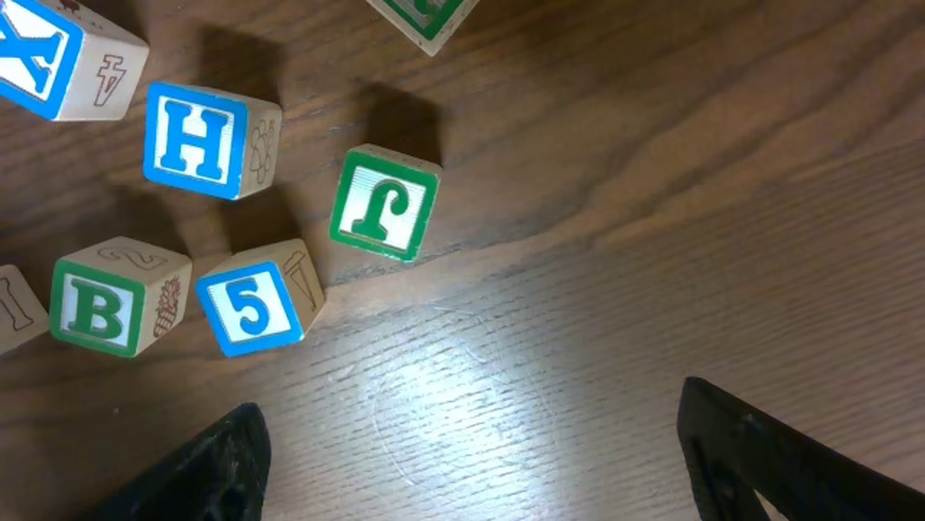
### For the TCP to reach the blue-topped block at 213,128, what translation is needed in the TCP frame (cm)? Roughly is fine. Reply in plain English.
To get to the blue-topped block at 213,128: 7 centimeters left, 5 centimeters up and 7 centimeters forward.

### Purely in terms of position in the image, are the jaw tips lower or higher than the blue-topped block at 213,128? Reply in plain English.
In the image, the jaw tips appear lower than the blue-topped block at 213,128.

